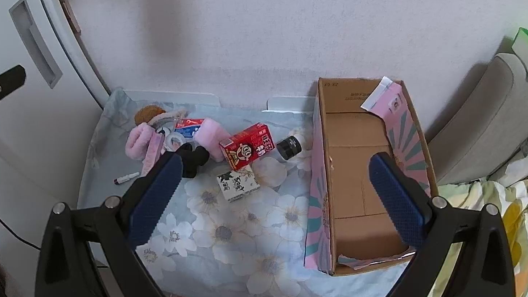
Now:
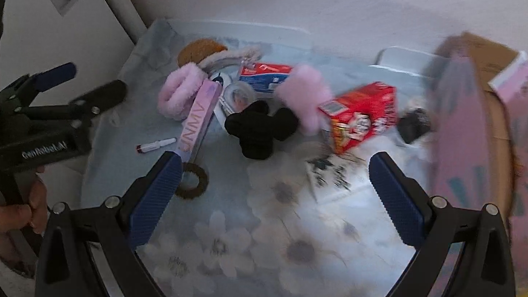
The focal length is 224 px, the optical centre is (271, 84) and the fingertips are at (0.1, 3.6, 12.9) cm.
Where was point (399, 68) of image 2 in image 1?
[283, 109]
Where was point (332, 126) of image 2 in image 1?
[227, 153]
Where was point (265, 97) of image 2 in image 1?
[190, 141]
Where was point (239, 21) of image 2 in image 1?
[172, 91]
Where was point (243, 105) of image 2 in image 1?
[177, 146]
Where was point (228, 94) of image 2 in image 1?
[168, 140]
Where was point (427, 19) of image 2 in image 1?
[290, 75]
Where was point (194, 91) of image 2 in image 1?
[148, 140]
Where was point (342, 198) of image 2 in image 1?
[243, 197]
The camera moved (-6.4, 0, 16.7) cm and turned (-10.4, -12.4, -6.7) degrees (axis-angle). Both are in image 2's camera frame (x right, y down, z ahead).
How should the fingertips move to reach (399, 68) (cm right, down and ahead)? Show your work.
Same point in image 1: (283, 109)
Lens distortion: too large to triangulate
Depth by eye ≈ 28.8 cm
Right of the camera ≈ 18.7 cm
Down from the camera ≈ -2.4 cm
From the fingertips = (right, down, depth) − fingertips = (18.7, -2.4, 28.8) − (0.1, 3.6, 12.9) = (18.6, -6.0, 15.9) cm
Between the fingers? no
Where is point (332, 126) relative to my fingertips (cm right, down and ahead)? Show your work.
Same point in image 1: (227, 153)
Lens distortion: too large to triangulate
Depth by eye ≈ 22.7 cm
Right of the camera ≈ 6.4 cm
Down from the camera ≈ 4.4 cm
From the fingertips = (right, down, depth) − fingertips = (6.4, 4.4, 22.7) − (0.1, 3.6, 12.9) = (6.3, 0.8, 9.8) cm
Between the fingers? no
